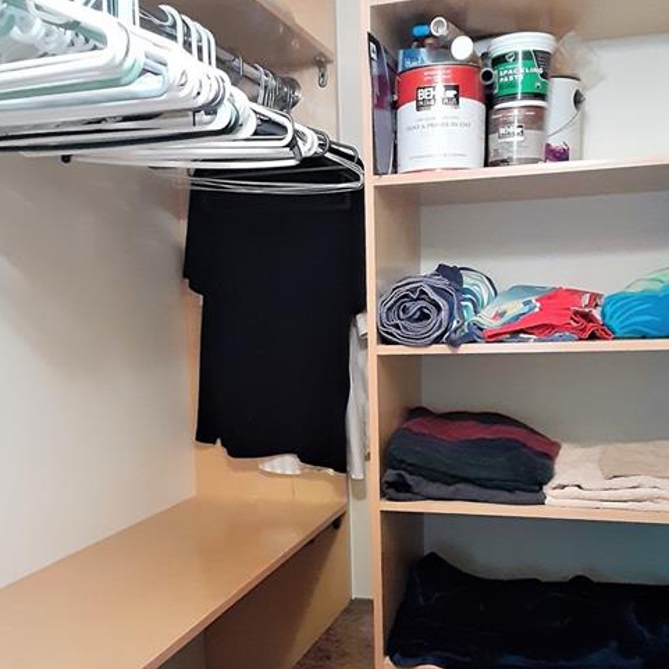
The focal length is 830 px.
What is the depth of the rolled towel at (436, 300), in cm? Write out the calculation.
Endpoints: (380, 296), (496, 296)
Actual span ≈ 23.1 cm
Span in pixels = 496 − 380 = 116 px
Distance = focal length × actual span / span in pixels = 830 × 23.1 / 116 = 165.3 cm
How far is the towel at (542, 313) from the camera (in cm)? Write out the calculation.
Endpoints: (473, 322), (602, 320)
Actual span ≈ 24.8 cm
Span in pixels = √((602 − 473)² + (322 − 320)²) = 129 px
Distance = focal length × actual span / span in pixels = 830 × 24.8 / 129 = 159.6 cm
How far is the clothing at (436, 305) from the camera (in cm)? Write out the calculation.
Endpoints: (380, 296), (496, 296)
Actual span ≈ 23.1 cm
Span in pixels = 496 − 380 = 116 px
Distance = focal length × actual span / span in pixels = 830 × 23.1 / 116 = 165.3 cm
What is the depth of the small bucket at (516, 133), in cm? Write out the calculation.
Endpoints: (516, 100), (516, 165)
Actual span ≈ 12.1 cm
Span in pixels = 165 − 100 = 65 px
Distance = focal length × actual span / span in pixels = 830 × 12.1 / 65 = 154.5 cm
